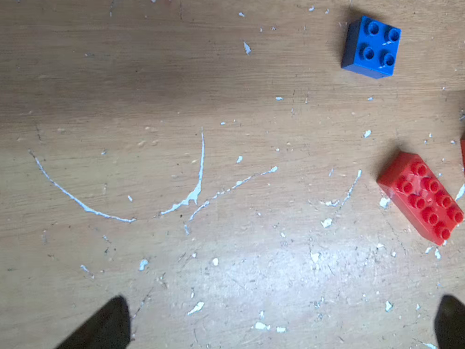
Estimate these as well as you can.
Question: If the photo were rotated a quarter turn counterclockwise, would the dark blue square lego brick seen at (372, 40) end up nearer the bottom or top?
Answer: top

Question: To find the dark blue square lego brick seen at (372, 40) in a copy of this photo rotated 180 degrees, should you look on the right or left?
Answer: left

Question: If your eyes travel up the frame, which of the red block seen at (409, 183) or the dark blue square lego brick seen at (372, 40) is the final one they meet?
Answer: the dark blue square lego brick

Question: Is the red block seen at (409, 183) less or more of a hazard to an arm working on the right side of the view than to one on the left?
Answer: more

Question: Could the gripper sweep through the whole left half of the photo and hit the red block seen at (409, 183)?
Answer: no

